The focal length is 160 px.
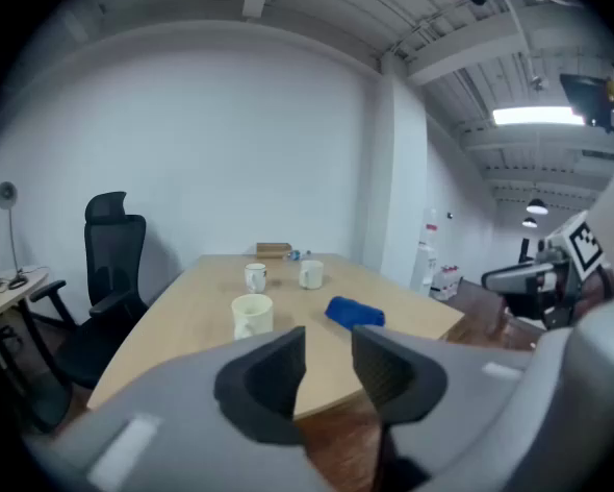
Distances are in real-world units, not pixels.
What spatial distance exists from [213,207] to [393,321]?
1.101 m

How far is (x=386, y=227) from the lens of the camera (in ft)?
3.656

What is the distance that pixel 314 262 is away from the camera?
64.7 cm

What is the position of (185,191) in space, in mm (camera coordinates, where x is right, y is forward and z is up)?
(-760, 834, 342)

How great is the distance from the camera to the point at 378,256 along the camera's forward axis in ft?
3.907

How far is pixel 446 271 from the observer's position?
1.860 m

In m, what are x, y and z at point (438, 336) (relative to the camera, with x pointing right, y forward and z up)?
(0.351, 0.302, -0.244)

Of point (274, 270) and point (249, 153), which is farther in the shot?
point (249, 153)

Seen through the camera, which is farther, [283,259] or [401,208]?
[401,208]

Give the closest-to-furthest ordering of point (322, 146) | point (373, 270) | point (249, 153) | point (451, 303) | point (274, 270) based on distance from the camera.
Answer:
1. point (274, 270)
2. point (249, 153)
3. point (322, 146)
4. point (373, 270)
5. point (451, 303)

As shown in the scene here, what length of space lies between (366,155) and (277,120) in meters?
0.777

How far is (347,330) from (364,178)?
1.237 metres

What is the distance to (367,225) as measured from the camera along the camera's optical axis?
1306mm

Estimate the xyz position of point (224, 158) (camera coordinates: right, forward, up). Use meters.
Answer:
(-0.530, 0.874, 0.550)

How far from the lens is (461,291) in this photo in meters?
2.012

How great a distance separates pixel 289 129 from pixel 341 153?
0.435m

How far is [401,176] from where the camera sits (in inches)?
42.10

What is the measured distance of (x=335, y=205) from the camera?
118.9 centimetres

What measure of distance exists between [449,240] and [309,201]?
2408 mm

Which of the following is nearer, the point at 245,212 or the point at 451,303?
the point at 245,212

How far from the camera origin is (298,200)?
3.570 feet

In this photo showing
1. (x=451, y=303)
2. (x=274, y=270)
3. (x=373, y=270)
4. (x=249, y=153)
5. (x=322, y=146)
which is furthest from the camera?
(x=451, y=303)

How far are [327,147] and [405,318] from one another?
1192mm
